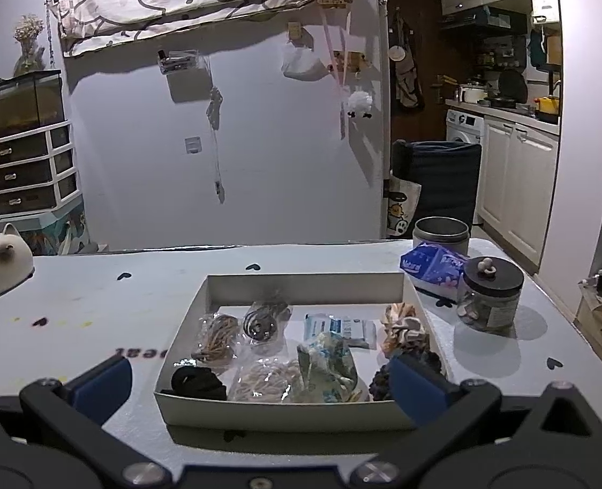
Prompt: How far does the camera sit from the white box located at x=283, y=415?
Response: 38 centimetres.

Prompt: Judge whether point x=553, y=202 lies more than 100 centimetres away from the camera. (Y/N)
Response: Y.

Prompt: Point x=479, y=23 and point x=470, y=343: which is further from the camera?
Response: Point x=479, y=23.

